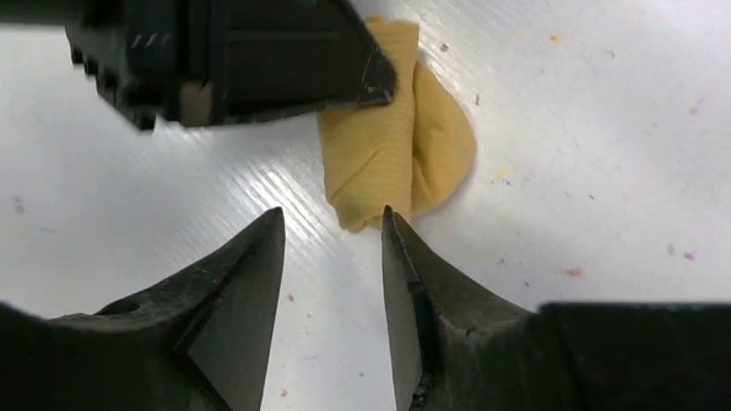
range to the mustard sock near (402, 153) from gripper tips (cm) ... 4.2
